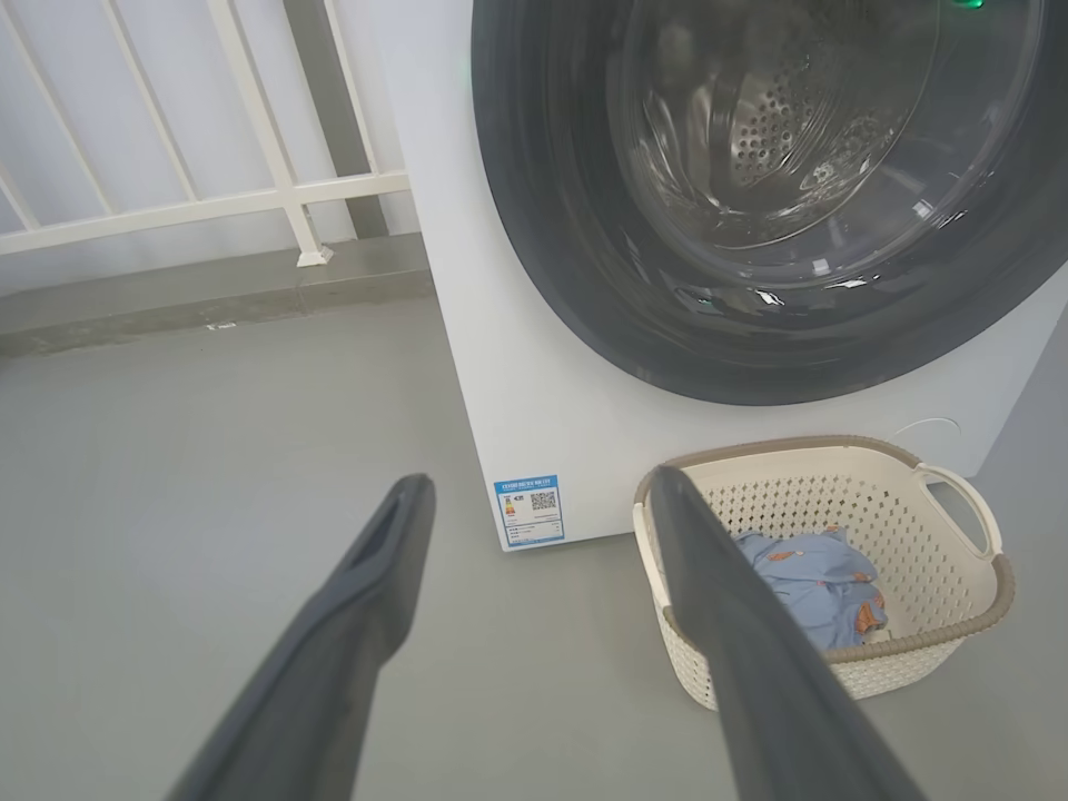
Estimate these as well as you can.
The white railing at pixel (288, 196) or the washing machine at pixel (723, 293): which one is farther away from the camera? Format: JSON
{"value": "white railing"}
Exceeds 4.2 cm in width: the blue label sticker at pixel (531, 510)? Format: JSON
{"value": true}
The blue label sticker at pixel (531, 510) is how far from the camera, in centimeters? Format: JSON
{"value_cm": 58.7}
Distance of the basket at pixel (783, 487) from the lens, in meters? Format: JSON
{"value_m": 0.591}
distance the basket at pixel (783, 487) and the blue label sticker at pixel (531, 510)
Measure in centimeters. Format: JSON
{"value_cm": 27.2}
